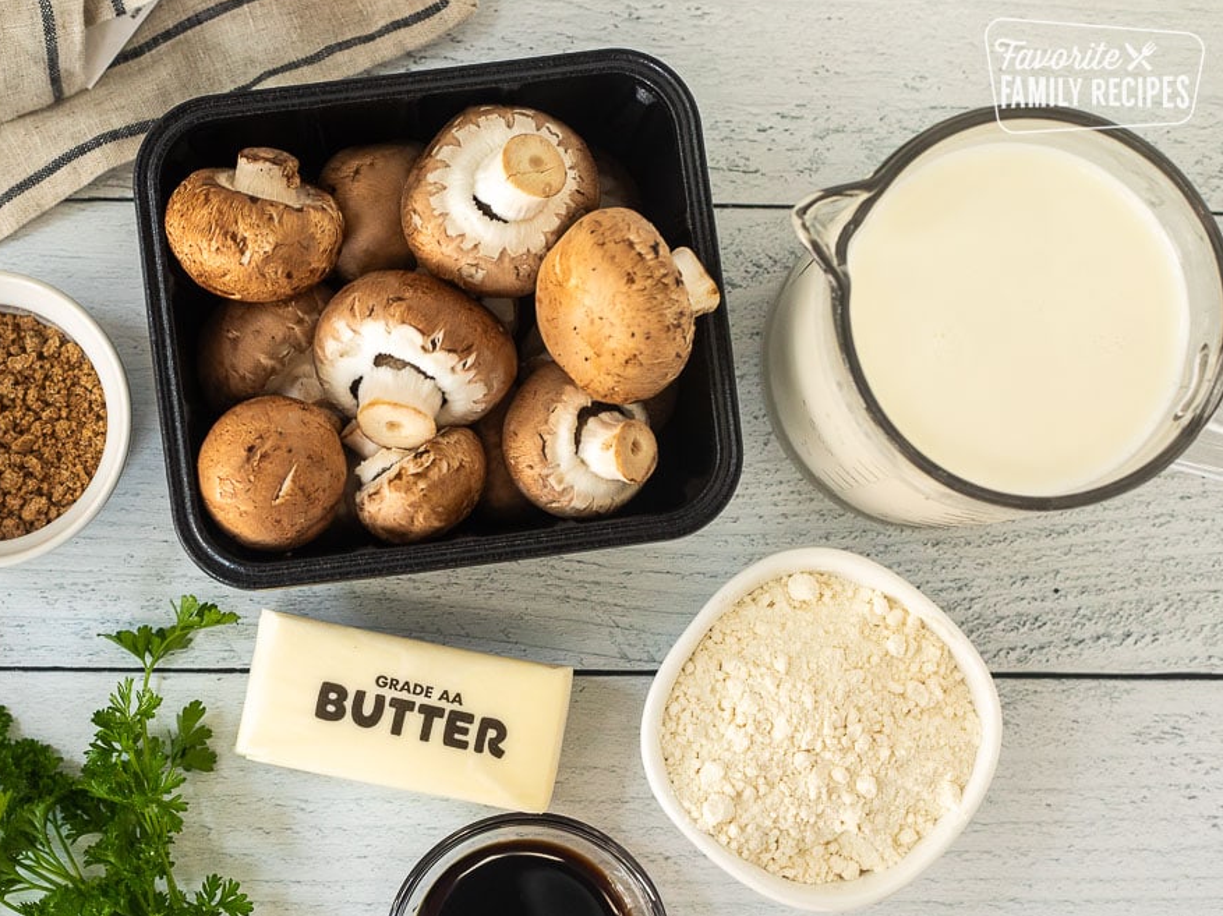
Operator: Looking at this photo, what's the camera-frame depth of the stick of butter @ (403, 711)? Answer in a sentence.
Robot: It's about 40.4 centimetres away.
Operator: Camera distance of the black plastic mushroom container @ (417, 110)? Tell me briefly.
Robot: About 38.6 centimetres from the camera.
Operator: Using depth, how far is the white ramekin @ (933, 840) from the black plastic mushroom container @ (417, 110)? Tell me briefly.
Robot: ~22.7 centimetres
